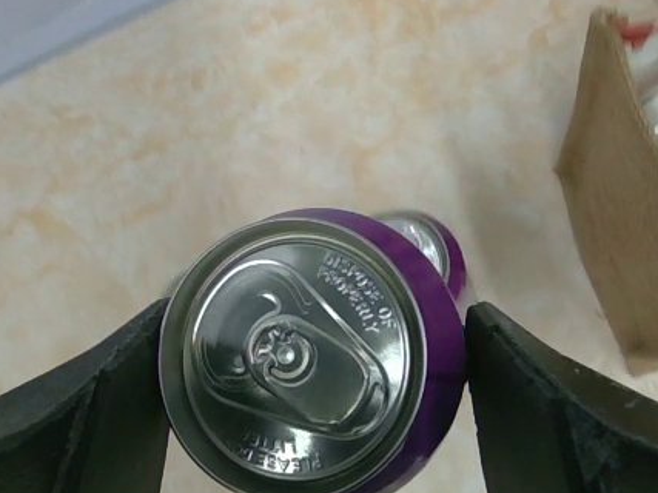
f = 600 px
Determine whether point (108,177) is positioned farther from the camera than the purple can at (312,385). (Y/N)
Y
Which object, point (424,190) or point (416,364), has more distance to the camera?
point (424,190)
Which object, point (87,479) or point (594,120), has more distance to the camera?
point (594,120)
